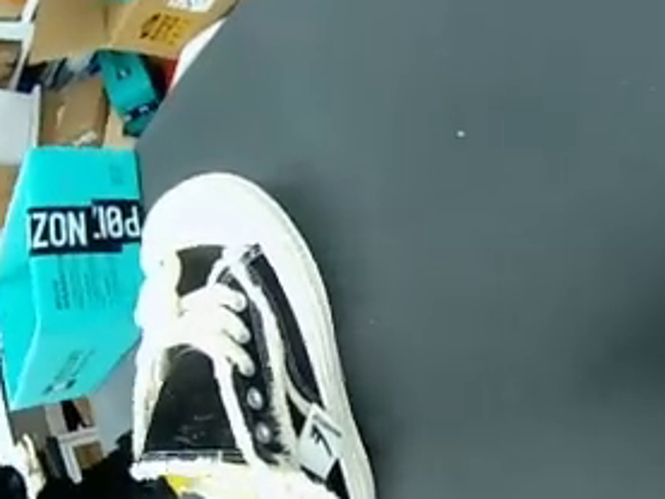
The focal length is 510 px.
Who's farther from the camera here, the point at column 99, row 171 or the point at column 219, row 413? point at column 99, row 171
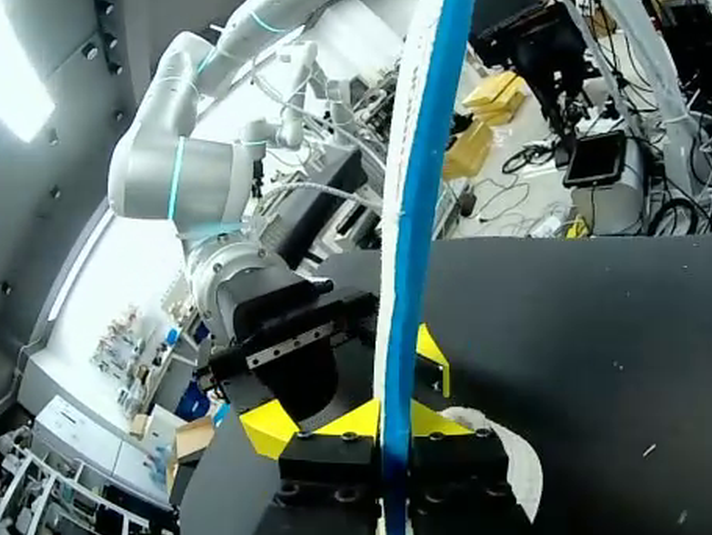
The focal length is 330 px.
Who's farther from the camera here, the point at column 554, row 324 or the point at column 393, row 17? point at column 393, row 17
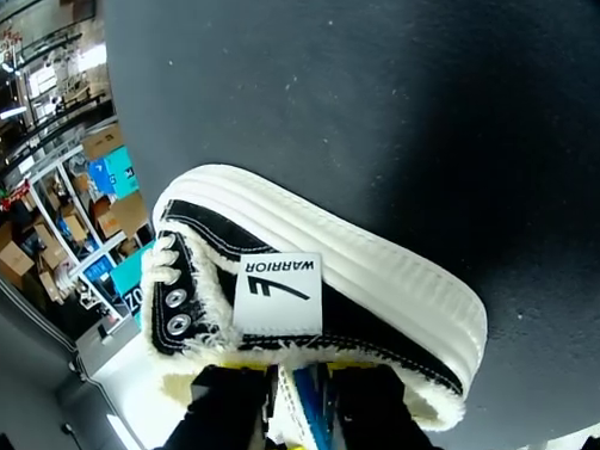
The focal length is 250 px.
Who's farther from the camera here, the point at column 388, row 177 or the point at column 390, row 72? point at column 388, row 177
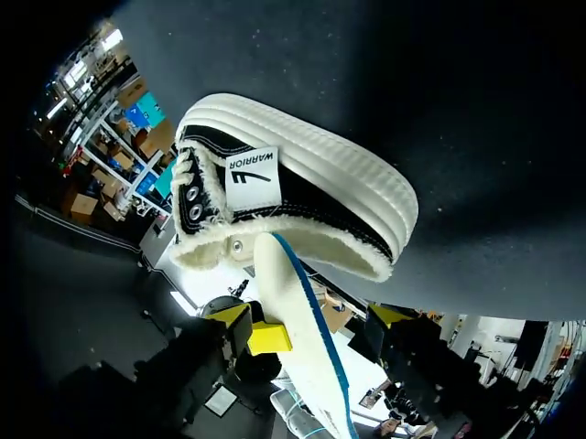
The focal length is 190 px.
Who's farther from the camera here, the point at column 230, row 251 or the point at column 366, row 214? point at column 230, row 251
